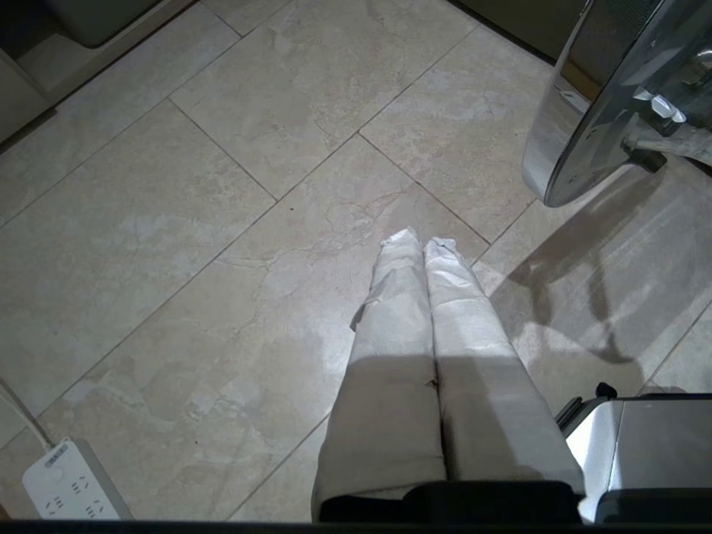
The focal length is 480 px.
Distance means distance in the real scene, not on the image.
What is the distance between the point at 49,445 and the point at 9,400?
10.8 cm

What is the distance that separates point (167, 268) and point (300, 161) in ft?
1.004

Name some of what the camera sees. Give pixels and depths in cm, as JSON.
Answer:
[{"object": "tiled floor", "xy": [199, 223], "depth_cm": 88.0}]

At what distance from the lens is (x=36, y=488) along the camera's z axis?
74.0 centimetres

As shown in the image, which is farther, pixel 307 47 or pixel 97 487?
pixel 307 47

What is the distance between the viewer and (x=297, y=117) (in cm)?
94.3

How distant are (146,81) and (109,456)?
0.706 metres

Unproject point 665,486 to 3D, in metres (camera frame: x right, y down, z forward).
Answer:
(0.318, 0.226, 0.475)

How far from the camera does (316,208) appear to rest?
87.8 cm

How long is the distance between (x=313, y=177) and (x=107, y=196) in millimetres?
380

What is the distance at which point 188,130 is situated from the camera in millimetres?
944

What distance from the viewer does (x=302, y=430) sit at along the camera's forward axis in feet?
2.493

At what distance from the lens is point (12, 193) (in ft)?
3.020

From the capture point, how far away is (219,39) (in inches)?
39.86

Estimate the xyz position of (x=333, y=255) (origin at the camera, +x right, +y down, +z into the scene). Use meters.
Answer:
(-0.039, -0.020, 0.846)

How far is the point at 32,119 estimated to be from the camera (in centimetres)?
94.7

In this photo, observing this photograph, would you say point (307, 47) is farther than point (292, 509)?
Yes
